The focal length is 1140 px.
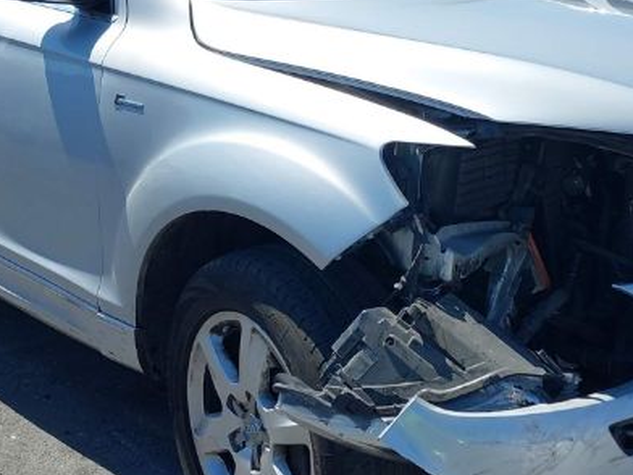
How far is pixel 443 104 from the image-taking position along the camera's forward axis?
2.35 metres

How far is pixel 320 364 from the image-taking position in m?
2.50

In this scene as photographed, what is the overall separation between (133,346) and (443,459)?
1292 millimetres

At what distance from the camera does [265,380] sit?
2735 millimetres

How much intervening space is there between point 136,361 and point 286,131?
96cm

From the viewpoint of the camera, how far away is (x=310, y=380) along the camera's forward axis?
252 cm

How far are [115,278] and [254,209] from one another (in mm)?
736

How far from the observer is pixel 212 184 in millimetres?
2720

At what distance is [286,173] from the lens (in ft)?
8.34

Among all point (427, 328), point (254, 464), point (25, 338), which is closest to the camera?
point (427, 328)

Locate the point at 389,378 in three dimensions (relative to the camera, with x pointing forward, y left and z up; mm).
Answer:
(2291, -149, -284)

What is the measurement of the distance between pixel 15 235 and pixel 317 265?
57.9 inches

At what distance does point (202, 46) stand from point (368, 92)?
574 millimetres

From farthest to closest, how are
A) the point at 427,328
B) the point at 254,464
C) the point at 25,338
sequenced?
1. the point at 25,338
2. the point at 254,464
3. the point at 427,328

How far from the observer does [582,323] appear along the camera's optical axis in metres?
2.54

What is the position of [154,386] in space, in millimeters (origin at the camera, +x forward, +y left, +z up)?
(4251, 594, -548)

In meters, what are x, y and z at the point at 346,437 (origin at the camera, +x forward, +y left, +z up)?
(2.34, -0.06, -0.41)

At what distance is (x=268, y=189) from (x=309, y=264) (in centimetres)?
20

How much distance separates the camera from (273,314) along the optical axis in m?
2.59

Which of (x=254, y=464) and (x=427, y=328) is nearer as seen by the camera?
(x=427, y=328)

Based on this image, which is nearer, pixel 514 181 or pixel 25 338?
pixel 514 181

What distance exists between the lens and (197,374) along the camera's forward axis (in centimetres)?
299
